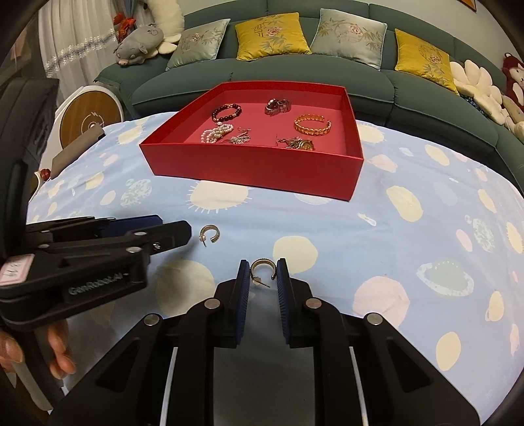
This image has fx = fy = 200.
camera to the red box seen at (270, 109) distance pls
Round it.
31 centimeters
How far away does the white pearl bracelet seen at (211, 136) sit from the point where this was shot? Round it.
27 centimeters
